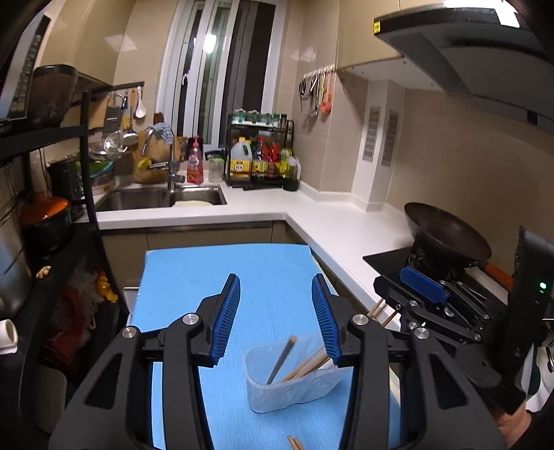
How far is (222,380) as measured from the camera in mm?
290

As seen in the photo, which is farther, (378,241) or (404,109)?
(404,109)

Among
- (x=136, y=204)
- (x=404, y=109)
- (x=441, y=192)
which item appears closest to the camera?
(x=441, y=192)

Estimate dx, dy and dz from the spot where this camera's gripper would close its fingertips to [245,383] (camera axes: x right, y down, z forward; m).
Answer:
(-0.056, 0.241, 0.163)

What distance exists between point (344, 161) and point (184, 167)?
917 millimetres

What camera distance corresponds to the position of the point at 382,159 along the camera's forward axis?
94.3 cm

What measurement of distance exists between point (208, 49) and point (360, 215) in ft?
4.609

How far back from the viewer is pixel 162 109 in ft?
3.499

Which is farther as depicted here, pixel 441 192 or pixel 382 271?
pixel 441 192

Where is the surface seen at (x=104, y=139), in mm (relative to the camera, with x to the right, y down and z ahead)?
(-1020, -504, 866)

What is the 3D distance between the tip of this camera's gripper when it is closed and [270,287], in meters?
0.423

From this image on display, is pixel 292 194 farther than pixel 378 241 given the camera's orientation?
Yes

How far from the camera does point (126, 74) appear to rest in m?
0.783

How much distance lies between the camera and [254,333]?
0.401 m

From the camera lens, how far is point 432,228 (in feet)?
2.070

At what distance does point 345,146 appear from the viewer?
100.3 cm

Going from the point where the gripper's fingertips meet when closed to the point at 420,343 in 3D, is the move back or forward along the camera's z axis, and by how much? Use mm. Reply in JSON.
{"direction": "back", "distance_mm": 74}

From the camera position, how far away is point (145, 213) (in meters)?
0.745

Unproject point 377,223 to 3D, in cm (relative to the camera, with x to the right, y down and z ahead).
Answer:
(46.1, -0.7, 90.7)

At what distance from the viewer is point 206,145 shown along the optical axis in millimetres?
1279

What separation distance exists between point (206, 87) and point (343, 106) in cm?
87.6

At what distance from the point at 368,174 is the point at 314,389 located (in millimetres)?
1009

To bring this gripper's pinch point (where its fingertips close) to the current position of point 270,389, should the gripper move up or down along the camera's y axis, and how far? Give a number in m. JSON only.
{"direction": "down", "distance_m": 0.149}

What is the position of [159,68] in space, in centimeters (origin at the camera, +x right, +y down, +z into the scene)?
(-70.8, -93.8, 86.8)

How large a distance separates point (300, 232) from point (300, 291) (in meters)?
0.297

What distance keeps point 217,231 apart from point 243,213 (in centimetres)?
12.5

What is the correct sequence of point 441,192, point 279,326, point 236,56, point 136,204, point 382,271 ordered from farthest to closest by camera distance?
point 236,56, point 136,204, point 441,192, point 382,271, point 279,326
